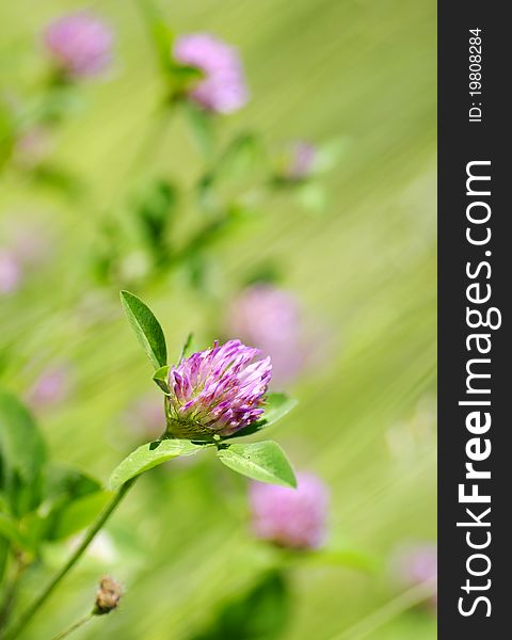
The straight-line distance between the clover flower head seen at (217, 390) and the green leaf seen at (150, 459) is 3 centimeters.
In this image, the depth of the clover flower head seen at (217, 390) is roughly 34 centimeters.
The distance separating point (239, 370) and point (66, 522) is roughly 8 centimeters.
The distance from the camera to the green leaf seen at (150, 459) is 32 centimeters.
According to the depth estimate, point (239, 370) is 35 centimeters from the camera.
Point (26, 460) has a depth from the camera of 40 centimeters.
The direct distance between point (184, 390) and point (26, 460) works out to 8 centimeters.
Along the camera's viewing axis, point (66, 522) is 39 centimeters out.
